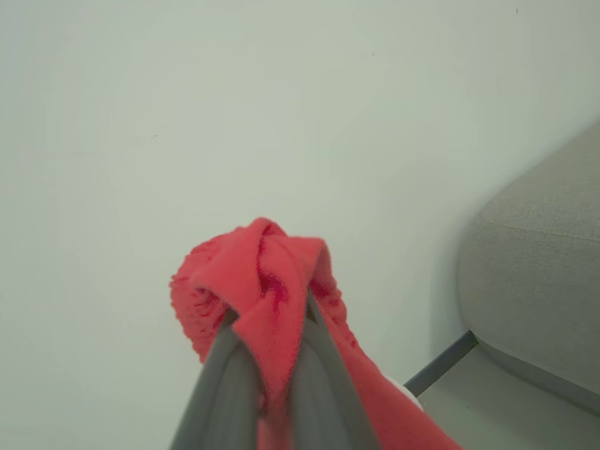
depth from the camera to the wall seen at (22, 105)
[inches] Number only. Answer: 12.4
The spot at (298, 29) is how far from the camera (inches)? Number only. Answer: 17.2
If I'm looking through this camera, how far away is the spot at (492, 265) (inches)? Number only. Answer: 22.3
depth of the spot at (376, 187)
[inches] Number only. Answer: 21.7
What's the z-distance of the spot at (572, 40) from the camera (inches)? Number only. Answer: 28.6
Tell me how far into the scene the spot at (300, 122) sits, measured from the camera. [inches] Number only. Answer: 18.4
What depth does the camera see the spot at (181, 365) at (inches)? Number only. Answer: 17.8
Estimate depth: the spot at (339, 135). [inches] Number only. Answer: 19.7
